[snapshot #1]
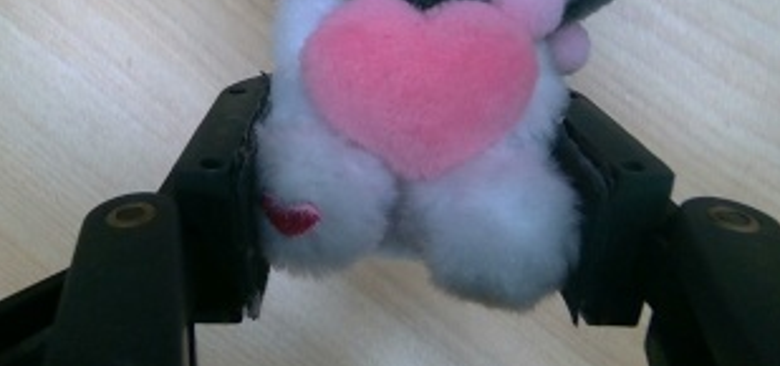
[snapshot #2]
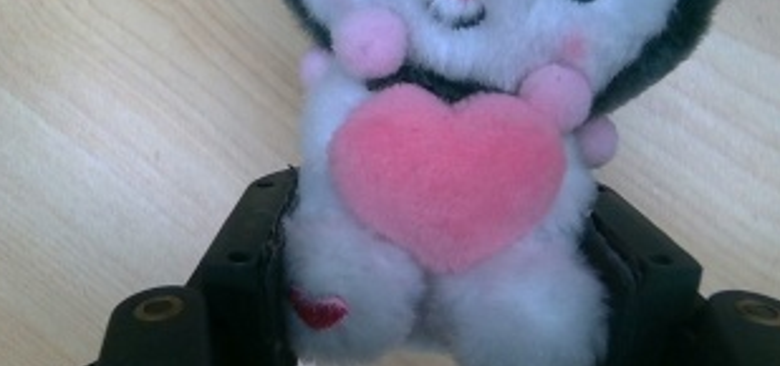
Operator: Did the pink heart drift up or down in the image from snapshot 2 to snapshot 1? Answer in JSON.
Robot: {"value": "up"}
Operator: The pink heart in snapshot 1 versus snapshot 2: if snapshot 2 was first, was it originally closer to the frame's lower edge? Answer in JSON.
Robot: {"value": "yes"}
